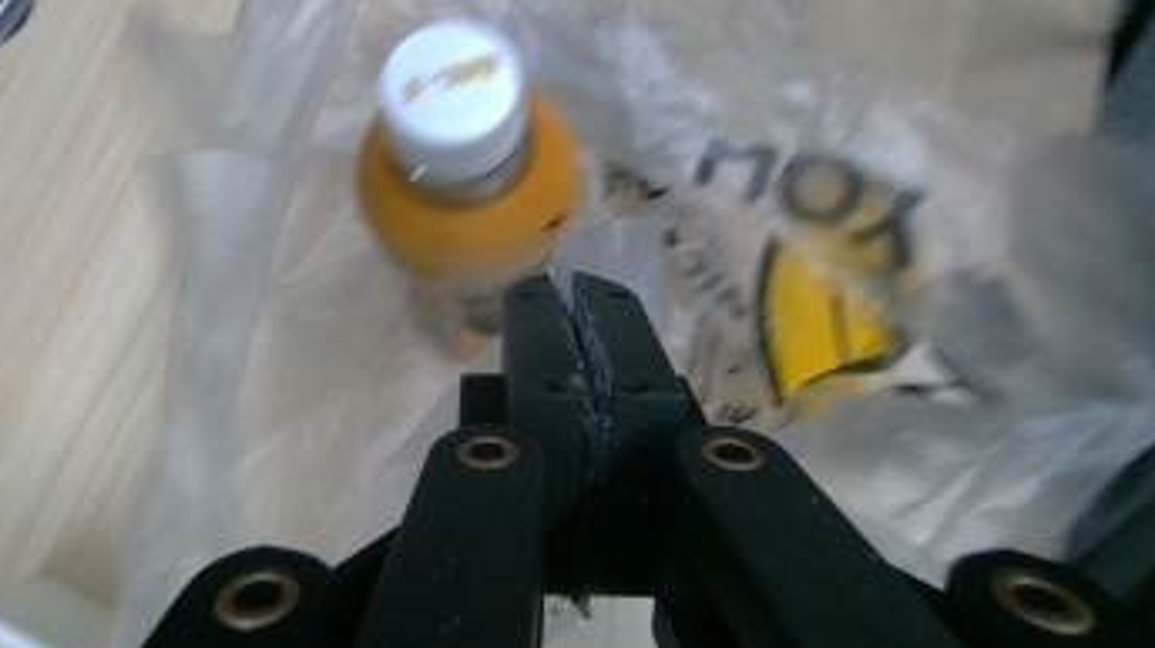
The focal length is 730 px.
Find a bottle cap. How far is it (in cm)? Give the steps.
Position in the image: (454, 72)
Edge pixels: (453, 21), (453, 179)
Apparent size = 179 - 21 = 158 px
Real size ≈ 3.3 cm
Depth = focal length * real size / apparent size = 730 * 3.3 / 158 = 15.2 cm
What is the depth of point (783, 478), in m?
0.07
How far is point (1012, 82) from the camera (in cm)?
33.2
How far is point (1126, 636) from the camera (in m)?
0.05
